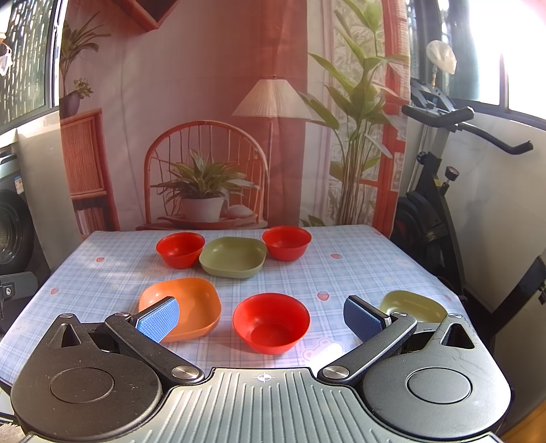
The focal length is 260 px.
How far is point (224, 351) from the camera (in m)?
0.379
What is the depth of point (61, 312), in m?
0.408
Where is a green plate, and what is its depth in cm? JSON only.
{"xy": [233, 256], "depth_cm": 61.6}
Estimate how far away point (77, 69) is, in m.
0.547
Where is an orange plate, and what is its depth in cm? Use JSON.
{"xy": [186, 303], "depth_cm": 47.1}
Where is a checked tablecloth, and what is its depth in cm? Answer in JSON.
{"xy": [358, 266], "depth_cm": 59.1}
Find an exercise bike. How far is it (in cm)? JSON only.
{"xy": [440, 191], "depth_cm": 76.3}
